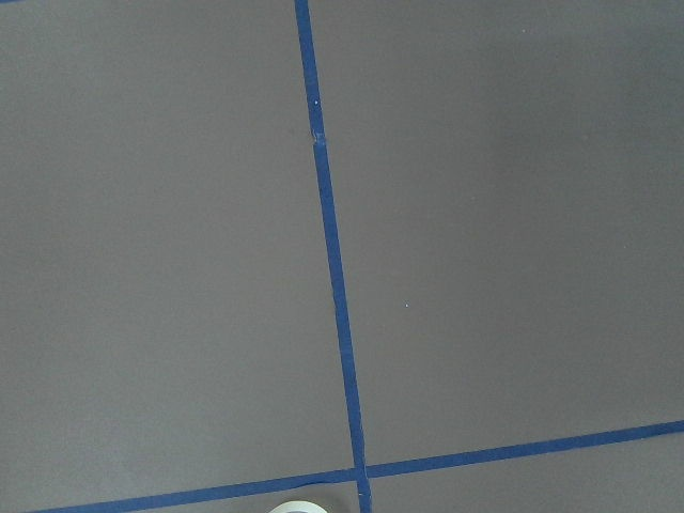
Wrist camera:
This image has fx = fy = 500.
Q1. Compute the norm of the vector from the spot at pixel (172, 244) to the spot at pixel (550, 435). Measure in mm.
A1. 333 mm

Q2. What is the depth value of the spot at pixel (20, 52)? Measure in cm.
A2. 37.3 cm

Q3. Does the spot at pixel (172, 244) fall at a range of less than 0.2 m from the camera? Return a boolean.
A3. false

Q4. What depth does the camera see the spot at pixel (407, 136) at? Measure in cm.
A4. 38.3 cm

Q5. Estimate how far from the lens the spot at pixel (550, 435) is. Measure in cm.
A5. 39.5 cm

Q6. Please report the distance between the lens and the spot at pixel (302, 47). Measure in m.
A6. 0.378 m

